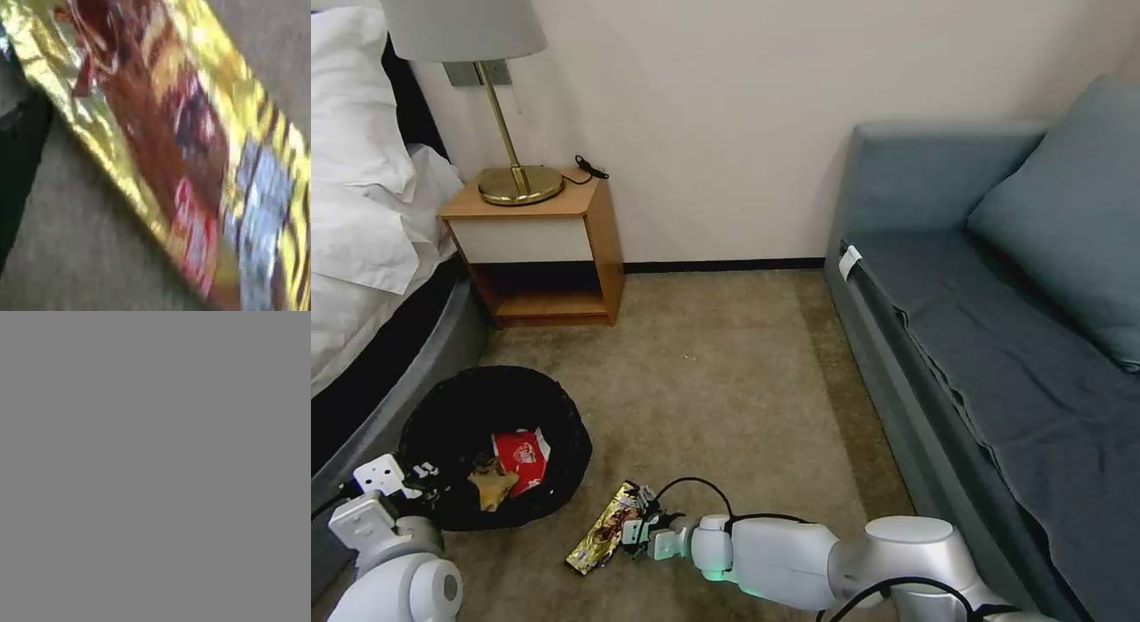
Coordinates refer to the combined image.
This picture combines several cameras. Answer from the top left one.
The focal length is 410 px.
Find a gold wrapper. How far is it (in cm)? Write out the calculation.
Pixel: (162, 89)
Edges: (65, 118), (214, 15)
Size in pixels = √((214 - 65)² + (118 - 15)²) = 181 px
Physical size ≈ 7.1 cm
Depth = focal length · physical size / size in pixels = 410 · 7.1 / 181 = 16.1 cm
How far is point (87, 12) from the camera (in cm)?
14.1
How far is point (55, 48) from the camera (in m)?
0.137
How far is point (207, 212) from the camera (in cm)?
14.9
